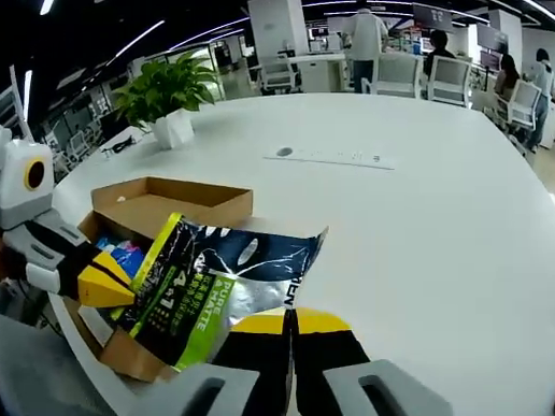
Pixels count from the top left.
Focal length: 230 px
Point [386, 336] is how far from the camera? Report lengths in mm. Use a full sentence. The estimated depth of point [386, 336] from the camera is 190 mm.
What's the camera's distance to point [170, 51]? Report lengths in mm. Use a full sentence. Point [170, 51] is at a depth of 5039 mm.
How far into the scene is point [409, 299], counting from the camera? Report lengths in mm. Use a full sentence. Measured from the camera, point [409, 299] is 214 mm away.
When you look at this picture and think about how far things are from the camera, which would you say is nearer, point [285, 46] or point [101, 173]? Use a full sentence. In the depth comparison of point [285, 46] and point [101, 173], the closer one is point [101, 173].
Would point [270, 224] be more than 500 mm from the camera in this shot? No.
